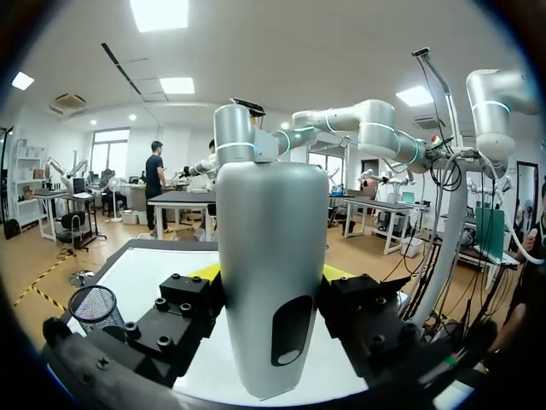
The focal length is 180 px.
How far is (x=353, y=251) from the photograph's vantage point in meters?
2.56

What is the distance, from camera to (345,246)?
2.81 m

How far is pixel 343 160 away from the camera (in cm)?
547.0

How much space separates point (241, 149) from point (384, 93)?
320.0 centimetres

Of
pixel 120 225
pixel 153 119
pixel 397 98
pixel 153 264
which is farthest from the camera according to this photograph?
pixel 153 119

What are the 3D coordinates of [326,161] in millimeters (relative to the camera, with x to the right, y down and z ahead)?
(1684, -1205, 5388)

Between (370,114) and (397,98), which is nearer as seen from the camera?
(370,114)

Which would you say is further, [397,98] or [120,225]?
[120,225]

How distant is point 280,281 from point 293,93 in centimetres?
352.6

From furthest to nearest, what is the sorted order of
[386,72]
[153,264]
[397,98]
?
[397,98] → [386,72] → [153,264]

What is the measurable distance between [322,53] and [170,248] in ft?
8.16

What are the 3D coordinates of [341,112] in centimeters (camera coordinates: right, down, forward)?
(25.0, -31.5, 56.3)

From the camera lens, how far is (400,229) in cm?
277.7

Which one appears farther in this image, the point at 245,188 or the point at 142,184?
the point at 142,184

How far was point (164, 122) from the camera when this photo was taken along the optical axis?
4.07 meters

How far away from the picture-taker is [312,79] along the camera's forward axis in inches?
92.98

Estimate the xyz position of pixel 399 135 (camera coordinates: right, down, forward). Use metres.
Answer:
(0.442, -0.223, 0.483)

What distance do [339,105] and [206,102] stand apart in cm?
279.5

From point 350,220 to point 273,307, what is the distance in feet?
11.87

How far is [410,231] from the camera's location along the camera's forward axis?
3.23 meters

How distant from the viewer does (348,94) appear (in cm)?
263.0

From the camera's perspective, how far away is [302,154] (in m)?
5.27

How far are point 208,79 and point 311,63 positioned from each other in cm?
166.3
